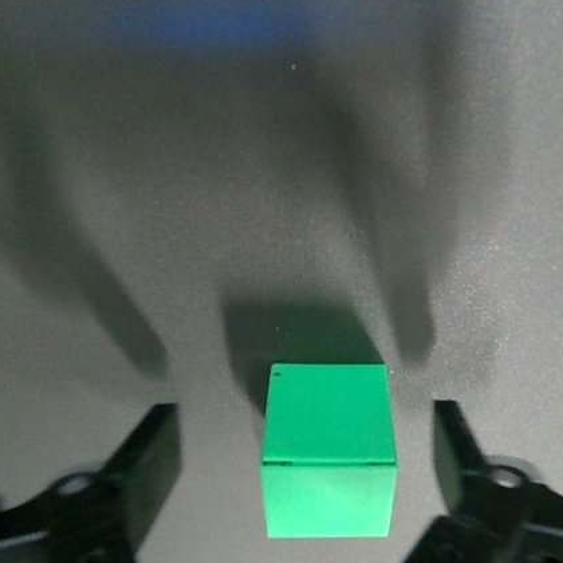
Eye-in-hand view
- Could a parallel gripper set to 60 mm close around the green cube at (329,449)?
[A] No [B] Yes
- B
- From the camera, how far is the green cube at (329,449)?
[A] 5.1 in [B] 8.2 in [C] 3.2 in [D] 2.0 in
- A
